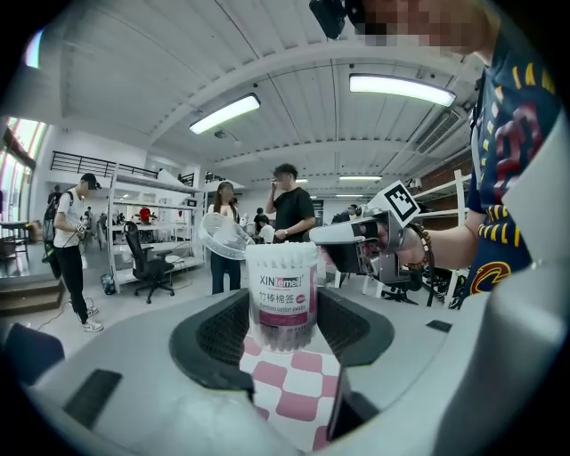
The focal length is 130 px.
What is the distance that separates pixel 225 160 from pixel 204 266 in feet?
9.59

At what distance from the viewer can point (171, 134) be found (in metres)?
1.93

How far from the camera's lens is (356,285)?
230.5 centimetres

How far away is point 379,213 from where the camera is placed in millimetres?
169

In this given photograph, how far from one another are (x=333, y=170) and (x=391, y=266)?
4.50 m

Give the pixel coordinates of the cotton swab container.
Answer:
(281, 299)

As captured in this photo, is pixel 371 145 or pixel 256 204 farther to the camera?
pixel 256 204

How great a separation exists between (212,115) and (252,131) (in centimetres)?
106.4

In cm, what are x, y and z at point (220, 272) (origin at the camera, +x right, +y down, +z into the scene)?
(-77.4, 58.4, 151.6)

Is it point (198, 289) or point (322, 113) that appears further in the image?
point (198, 289)

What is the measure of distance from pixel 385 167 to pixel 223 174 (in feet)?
16.35

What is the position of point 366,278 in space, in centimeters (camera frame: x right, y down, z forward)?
(148.4, 94.5, 209.3)

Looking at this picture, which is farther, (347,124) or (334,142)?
(334,142)

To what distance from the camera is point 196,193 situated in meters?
3.10

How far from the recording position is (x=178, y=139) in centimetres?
216.3

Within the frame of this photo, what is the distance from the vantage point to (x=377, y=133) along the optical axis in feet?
6.30

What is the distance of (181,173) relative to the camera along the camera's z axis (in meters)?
7.06

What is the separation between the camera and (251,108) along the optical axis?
127.8 cm
